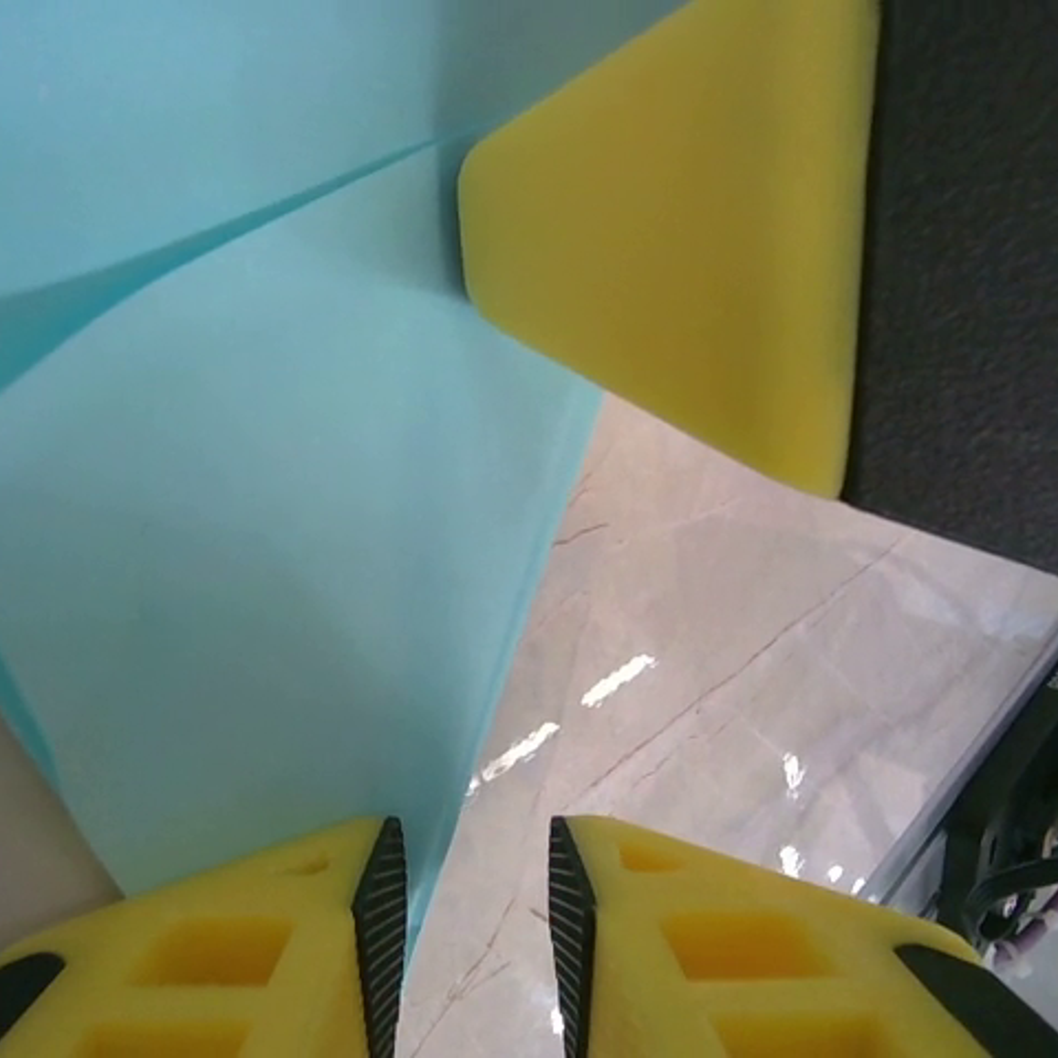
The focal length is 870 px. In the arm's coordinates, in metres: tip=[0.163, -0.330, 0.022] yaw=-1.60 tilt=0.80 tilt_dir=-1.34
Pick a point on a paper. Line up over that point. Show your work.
Paper: pixel (214, 552)
Going straight down, the gripper lands at: (434, 835)
Error right in the image ≈ -0.023 m
Error up in the image ≈ 0.038 m
Image right, in the arm's axes = (cos(yaw), sin(yaw)) = (cos(-1.60), sin(-1.60)) = (-0.029, -1.000)
Image up, in the arm's axes = (-sin(yaw), cos(yaw)) = (1.000, -0.029)
Move = error right * image right + error up * image up = -0.023 * (-0.029, -1.000) + 0.038 * (1.000, -0.029) = (0.039, 0.022) m
Target = tip + move = (0.163, -0.330) + (0.039, 0.022) = (0.202, -0.308) m
Length of the move = sqrt(0.039^2 + 0.022^2) = 0.045 m
Already lined up (within 0.02 m)? 0.045 >= 0.02, so no
